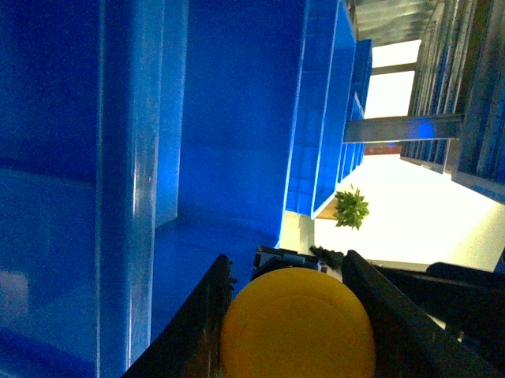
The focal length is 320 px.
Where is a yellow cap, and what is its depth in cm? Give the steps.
Position in the image: (299, 326)
Edge pixels: (223, 322), (369, 322)
Span in pixels = 369 − 223 = 146 px
Real span ≈ 3.6 cm
Depth = focal length × real span ÷ span in pixels = 320 × 3.6 ÷ 146 = 7.9 cm
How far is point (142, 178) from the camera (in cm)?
11.4
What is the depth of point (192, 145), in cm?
46.0
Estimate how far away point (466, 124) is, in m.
0.869
